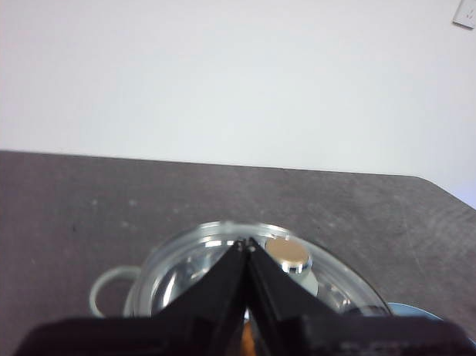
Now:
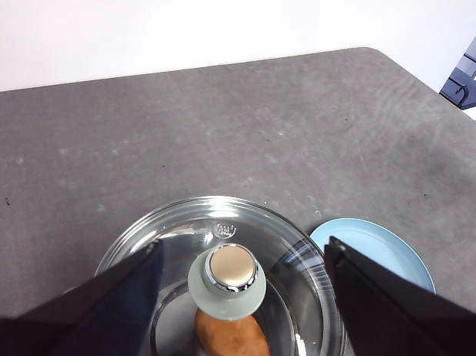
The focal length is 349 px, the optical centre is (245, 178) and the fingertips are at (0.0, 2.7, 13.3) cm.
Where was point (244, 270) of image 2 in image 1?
[297, 258]
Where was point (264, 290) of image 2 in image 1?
[314, 290]
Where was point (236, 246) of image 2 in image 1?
[290, 242]
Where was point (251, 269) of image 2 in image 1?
[303, 259]
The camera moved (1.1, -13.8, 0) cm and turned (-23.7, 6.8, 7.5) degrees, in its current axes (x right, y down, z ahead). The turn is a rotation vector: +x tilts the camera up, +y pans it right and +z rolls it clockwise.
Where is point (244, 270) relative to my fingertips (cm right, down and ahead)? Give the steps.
In image 1: (297, 258)
Lens distortion: small
Without the rotation = (297, 258) rotated by (23.7, -6.8, -7.5) degrees = (255, 107)
Shift in y = 107 - 270 = -163 px
Pixels from centre = 107 - 178 = -71 px
Depth = (focal length × move down - pixels from centre × move ahead) / shift = (349 × (-13.8) - (-71) × 0) / (-163) = (-4816.2 - 0) / (-163) = -4816.2 / (-163) = 29.5 cm
Right of the camera = (x - centre x) × depth / focal length = (244 - 245) × 29.5 / 349 = -0.1 cm
Down from the camera = (y - centre y) × depth / focal length = (270 - 178) × 29.5 / 349 = 7.8 cm
Offset = (right, down, depth) - fingertips = (-0.1, 7.8, 29.5) - (0.0, 2.7, 13.3) = (-0.1, 5.1, 16.2) cm
If I closed now, would that point be between the fingertips? no
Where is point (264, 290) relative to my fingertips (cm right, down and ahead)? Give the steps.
In image 1: (314, 290)
Lens distortion: small
Without the rotation = (314, 290) rotated by (23.7, -6.8, -7.5) degrees = (273, 135)
Shift in y = 135 - 290 = -155 px
Pixels from centre = 135 - 178 = -43 px
Depth = (focal length × move down - pixels from centre × move ahead) / shift = (349 × (-13.8) - (-43) × 0) / (-155) = (-4816.2 - 0) / (-155) = -4816.2 / (-155) = 31.1 cm
Right of the camera = (x - centre x) × depth / focal length = (264 - 245) × 31.1 / 349 = 1.7 cm
Down from the camera = (y - centre y) × depth / focal length = (290 - 178) × 31.1 / 349 = 10.0 cm
Offset = (right, down, depth) - fingertips = (1.7, 10.0, 31.1) - (0.0, 2.7, 13.3) = (1.7, 7.3, 17.8) cm
If I closed now, would that point be between the fingertips? no
